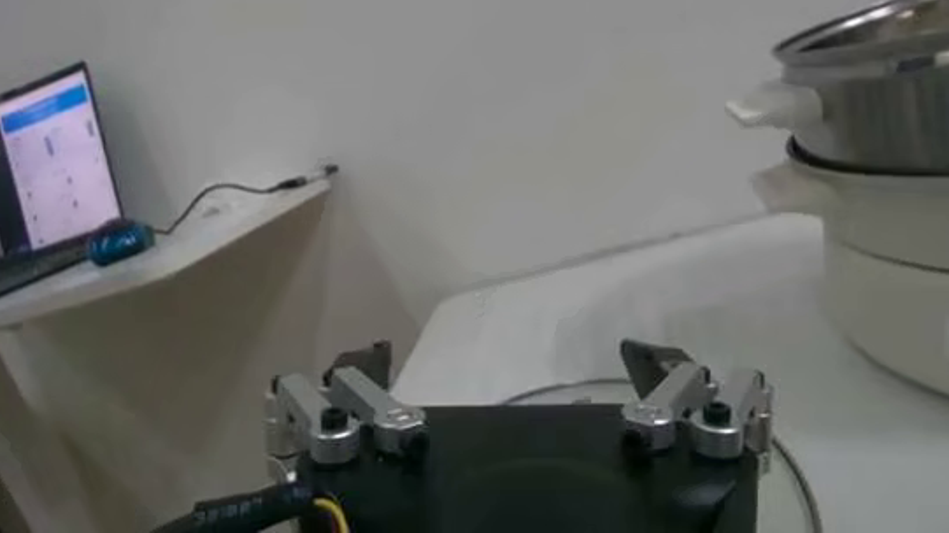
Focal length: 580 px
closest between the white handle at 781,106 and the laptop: The white handle
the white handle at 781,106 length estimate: 6.0 cm
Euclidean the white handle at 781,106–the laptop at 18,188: 90.3 cm
